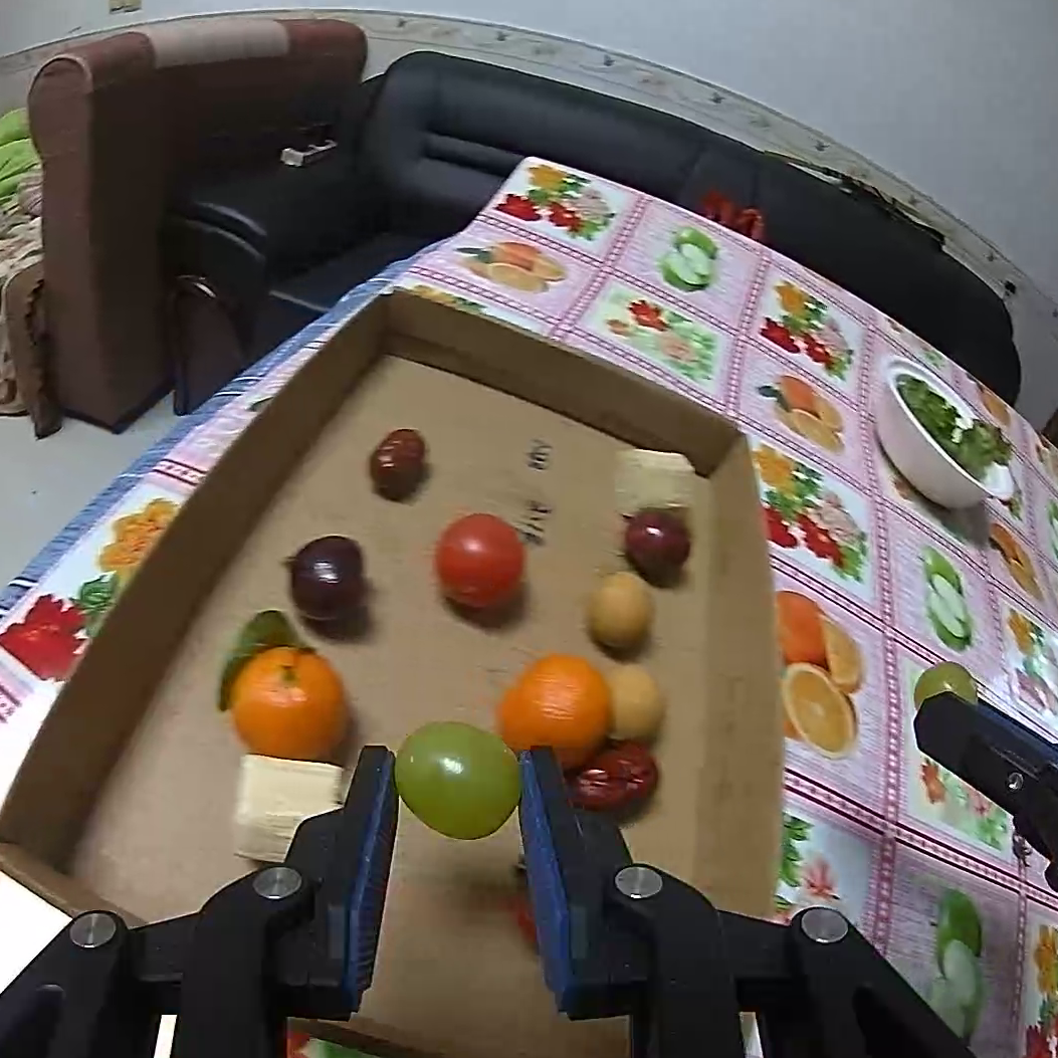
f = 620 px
which farther the green fruit at [456, 780] vs the shallow cardboard tray at [747, 649]: the shallow cardboard tray
foreground pick, the brown armchair at [135, 197] vs the red date at [616, 777]: the red date
farther from lens, the red tomato at [480, 559] or the black sofa at [587, 137]: the black sofa
